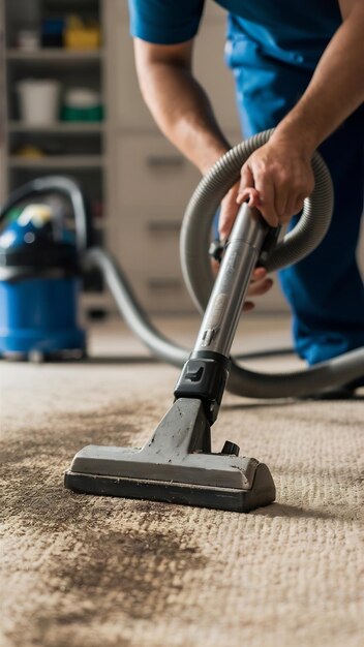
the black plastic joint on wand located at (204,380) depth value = 188 cm.
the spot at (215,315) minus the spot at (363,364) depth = -46 cm.
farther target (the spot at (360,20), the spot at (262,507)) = The spot at (360,20).
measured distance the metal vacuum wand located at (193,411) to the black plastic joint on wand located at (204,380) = 5 cm.
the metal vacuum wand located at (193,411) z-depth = 185 cm.
